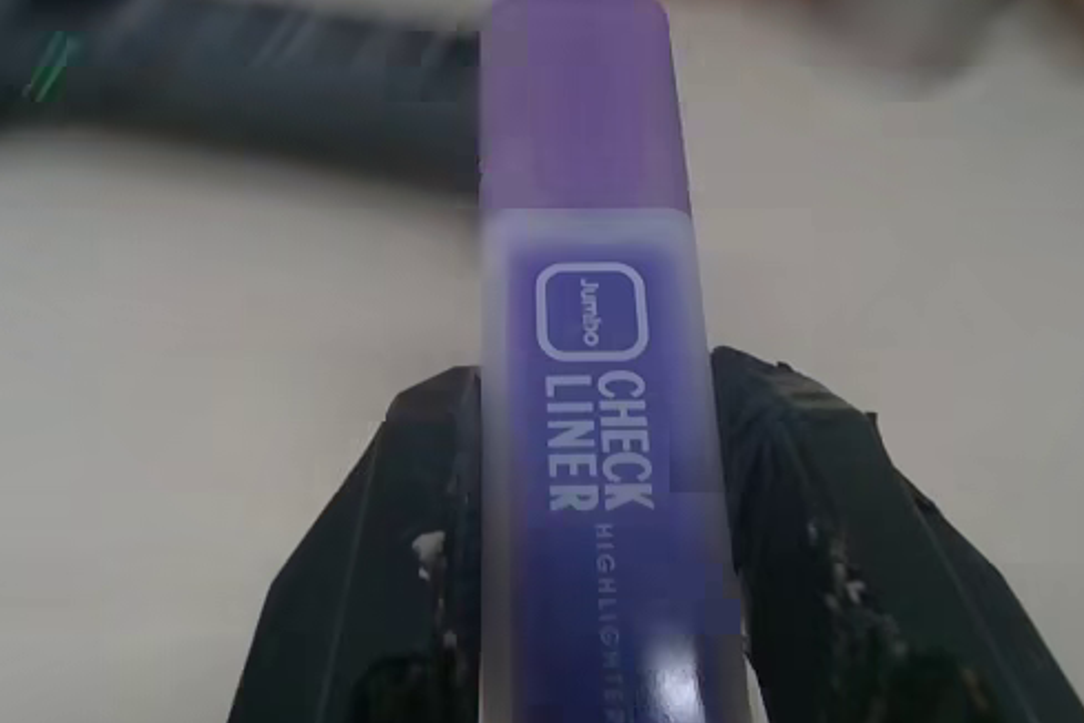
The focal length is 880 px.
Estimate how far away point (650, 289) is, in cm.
9.3
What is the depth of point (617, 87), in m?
0.108
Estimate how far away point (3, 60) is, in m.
0.249
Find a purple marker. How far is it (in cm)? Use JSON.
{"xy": [612, 648], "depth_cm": 7.6}
